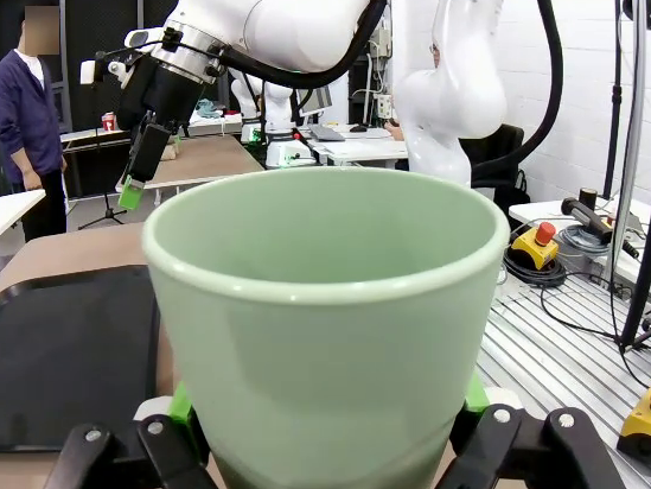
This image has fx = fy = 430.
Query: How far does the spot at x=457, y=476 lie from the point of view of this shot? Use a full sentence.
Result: From where the picture was taken, the spot at x=457, y=476 is about 0.08 m away.
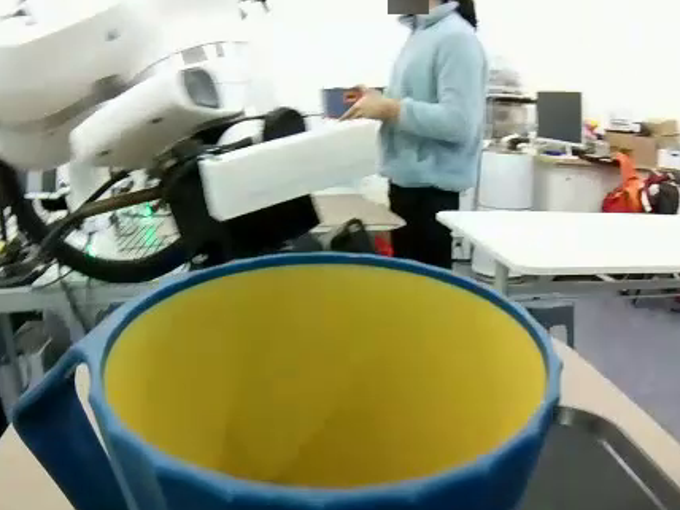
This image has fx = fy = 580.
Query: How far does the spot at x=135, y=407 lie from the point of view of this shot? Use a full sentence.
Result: From where the picture was taken, the spot at x=135, y=407 is about 0.09 m away.
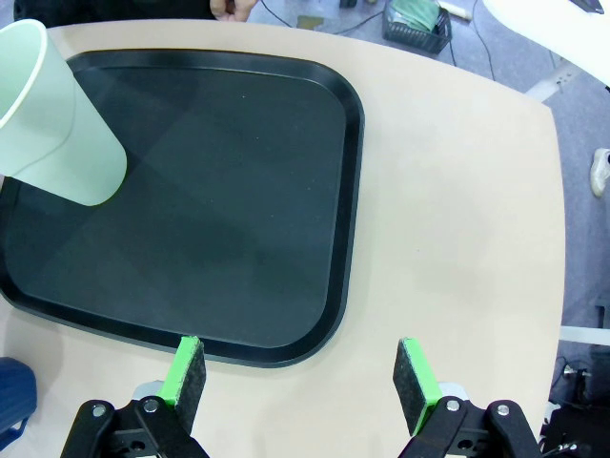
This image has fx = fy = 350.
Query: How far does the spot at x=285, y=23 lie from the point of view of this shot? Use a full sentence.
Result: From where the picture was taken, the spot at x=285, y=23 is about 1.29 m away.
